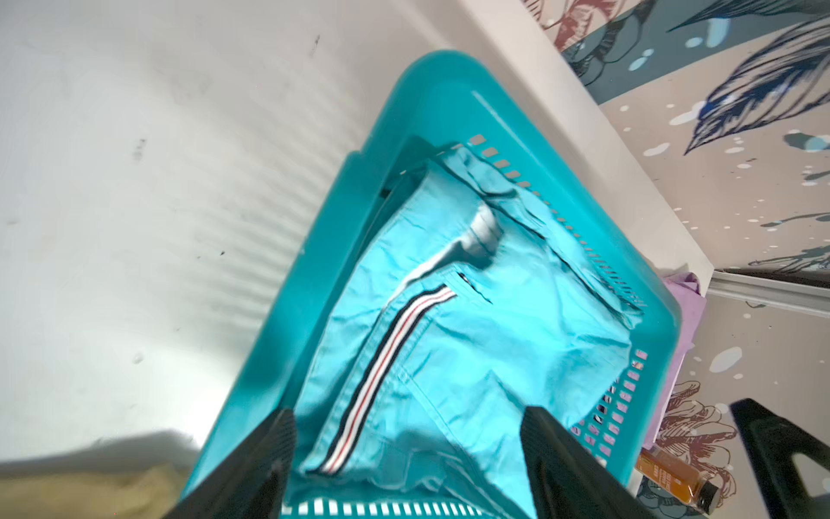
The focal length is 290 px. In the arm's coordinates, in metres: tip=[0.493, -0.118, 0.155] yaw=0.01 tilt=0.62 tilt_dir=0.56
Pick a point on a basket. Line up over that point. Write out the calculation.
Basket: at (448, 105)
Where the gripper would land: (312, 300)
Error right in the picture ~ 0.051 m
Error up in the picture ~ 0.110 m
Picture right, in the arm's axes = (cos(yaw), sin(yaw)) = (cos(0.01), sin(0.01)) = (1.000, 0.010)
Picture up, in the arm's axes = (-sin(yaw), cos(yaw)) = (-0.010, 1.000)
Move = error right * picture right + error up * picture up = 0.051 * (1.000, 0.010) + 0.110 * (-0.010, 1.000) = (0.050, 0.111) m
Target = tip + move = (0.493, -0.118) + (0.050, 0.111) = (0.543, -0.007) m
Length of the move = sqrt(0.050**2 + 0.111**2) = 0.122 m
Lined up to begin with (within 0.02 m)? 0.122 >= 0.02, so no
